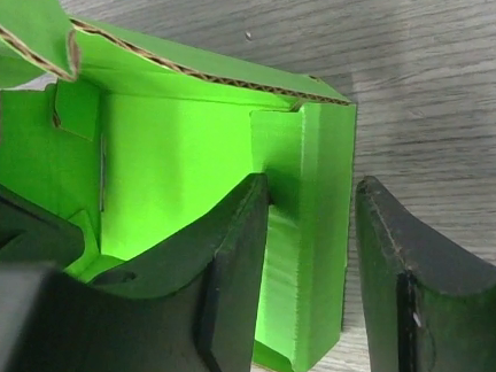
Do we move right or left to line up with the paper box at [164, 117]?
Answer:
left
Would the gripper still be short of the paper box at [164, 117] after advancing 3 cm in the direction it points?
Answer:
yes
